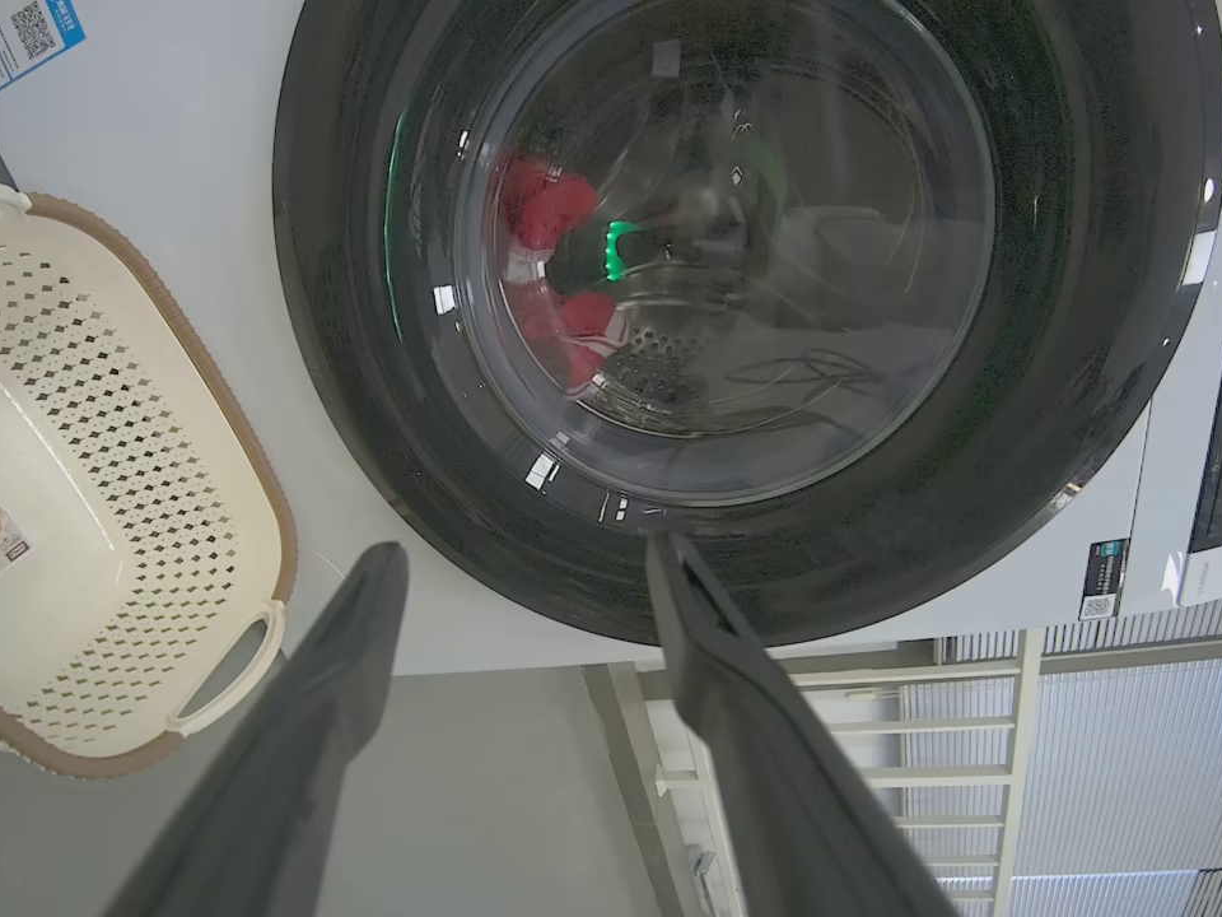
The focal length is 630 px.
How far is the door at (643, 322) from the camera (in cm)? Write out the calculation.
Physical size ≈ 45.3 cm
Opposite edges: (293, 322), (1186, 322)
Apparent size = 1186 − 293 = 893 px
Distance = focal length × physical size / apparent size = 630 × 45.3 / 893 = 32.0 cm
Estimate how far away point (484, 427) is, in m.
0.394
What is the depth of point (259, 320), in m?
0.420
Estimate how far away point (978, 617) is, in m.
0.409
